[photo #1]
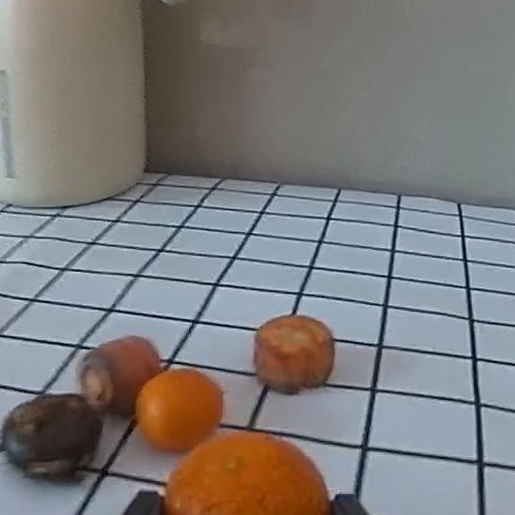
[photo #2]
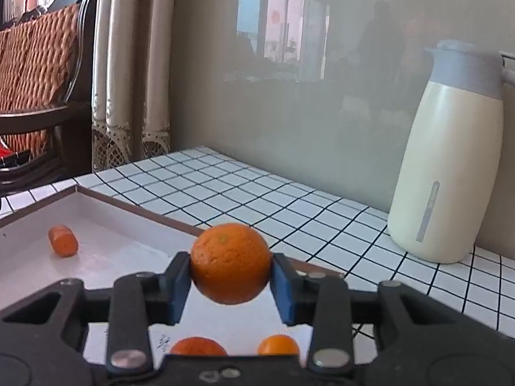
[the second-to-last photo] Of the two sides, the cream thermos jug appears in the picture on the left.
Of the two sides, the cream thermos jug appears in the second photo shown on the right.
